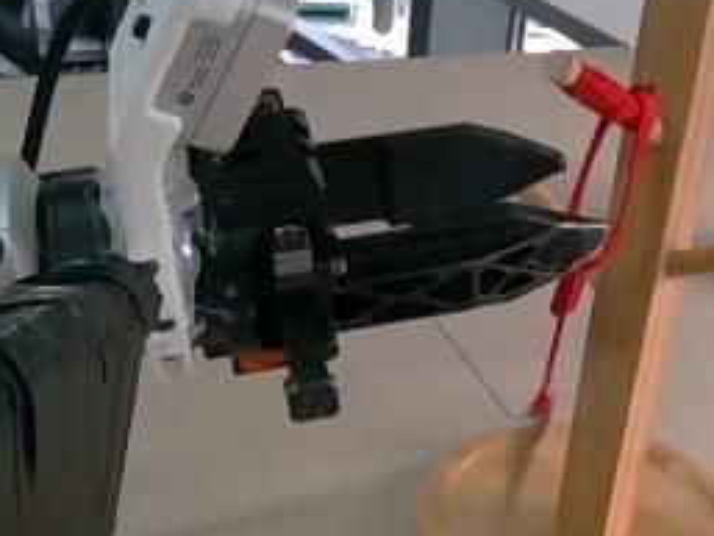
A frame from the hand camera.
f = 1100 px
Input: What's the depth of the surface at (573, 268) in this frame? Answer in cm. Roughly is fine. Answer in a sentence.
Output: The surface at (573, 268) appears at a camera distance of 32 cm.
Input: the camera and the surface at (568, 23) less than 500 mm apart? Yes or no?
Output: no
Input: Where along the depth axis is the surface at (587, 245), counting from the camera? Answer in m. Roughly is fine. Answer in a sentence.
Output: The camera is separated from the surface at (587, 245) by 0.31 m.
